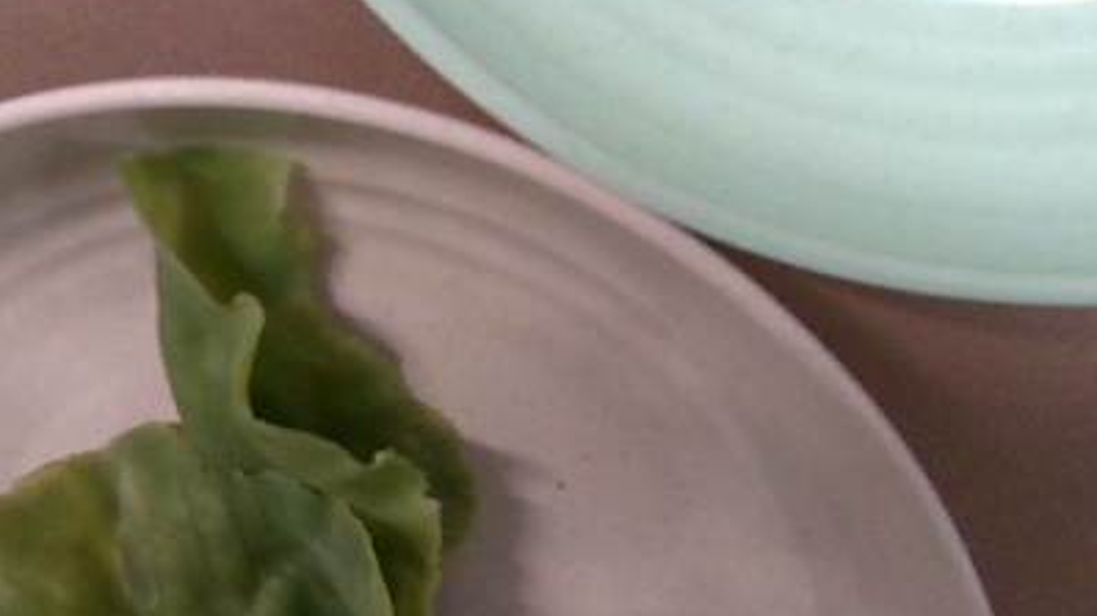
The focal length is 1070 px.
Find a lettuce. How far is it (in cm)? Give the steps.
Location: (150, 595)
Edges: (89, 451), (429, 611)
Size in pixels = √((429 - 89)² + (611 - 451)²) = 376 px
Physical size ≈ 5.3 cm
Depth = focal length · physical size / size in pixels = 1070 · 5.3 / 376 = 15.1 cm
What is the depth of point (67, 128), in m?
0.12
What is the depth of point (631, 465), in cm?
14.6
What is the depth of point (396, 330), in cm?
14.4
